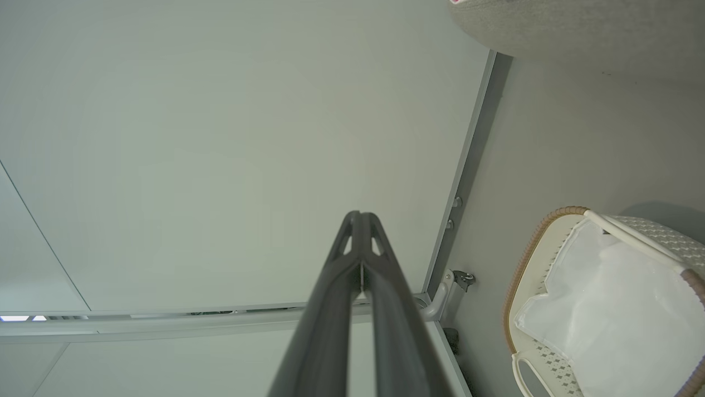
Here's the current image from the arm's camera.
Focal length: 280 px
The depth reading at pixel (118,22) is 50 centimeters.
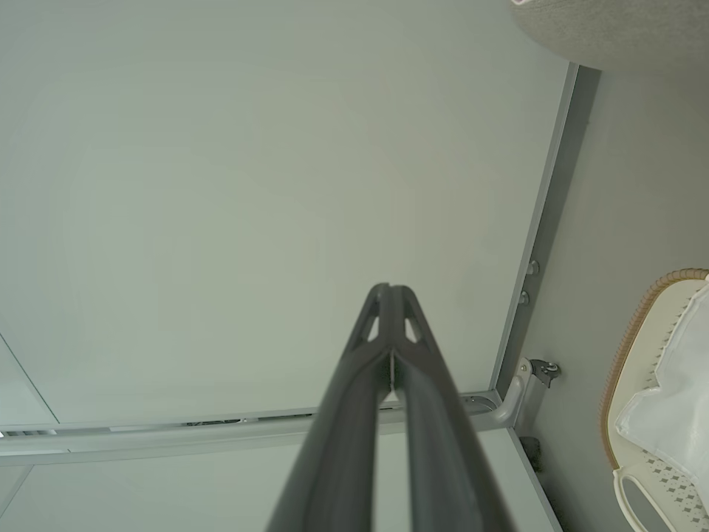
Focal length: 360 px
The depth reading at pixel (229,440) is 87 centimeters.
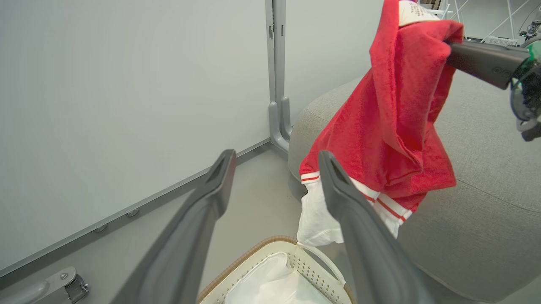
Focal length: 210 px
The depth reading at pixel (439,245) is 37 centimeters.
